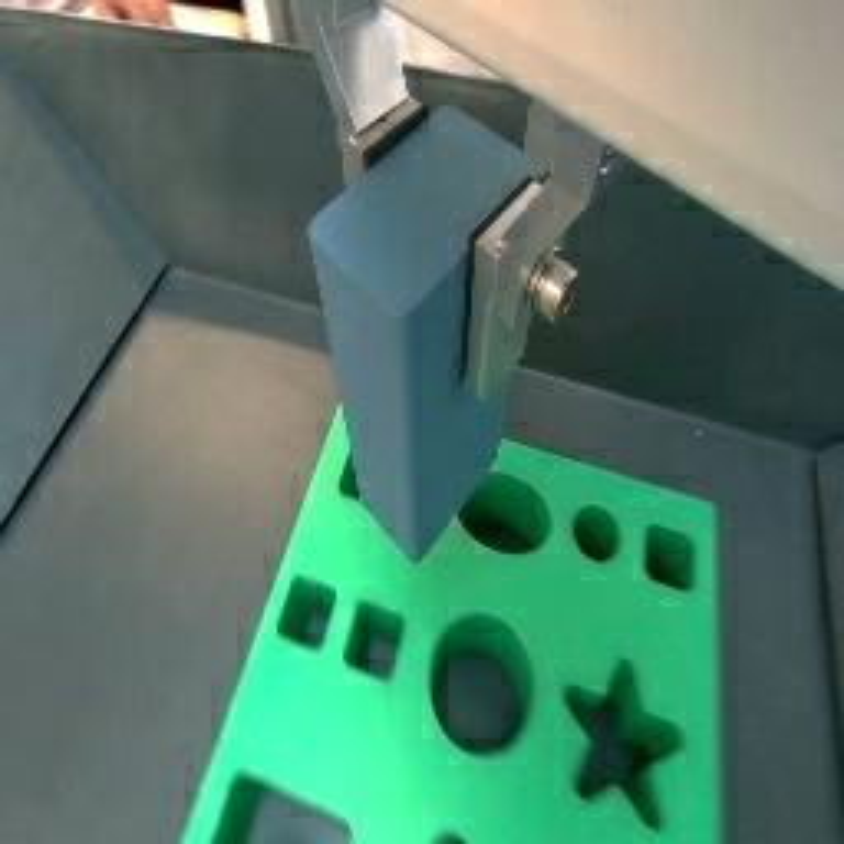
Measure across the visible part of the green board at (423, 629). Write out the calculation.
Physical span ≈ 23.7 cm
Endpoints: (262, 629), (717, 629)
Span in the image = 717 - 262 = 455 px
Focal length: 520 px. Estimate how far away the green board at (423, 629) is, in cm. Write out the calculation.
Distance = focal length · physical span / span in the image = 520 · 23.7 / 455 = 27.1 cm
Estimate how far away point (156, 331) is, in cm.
43.9
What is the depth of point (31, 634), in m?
0.33
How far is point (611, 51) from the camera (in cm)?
6.7
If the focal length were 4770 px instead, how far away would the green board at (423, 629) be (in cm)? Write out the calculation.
Distance = focal length · physical span / span in the image = 4770 · 23.7 / 455 = 248.5 cm
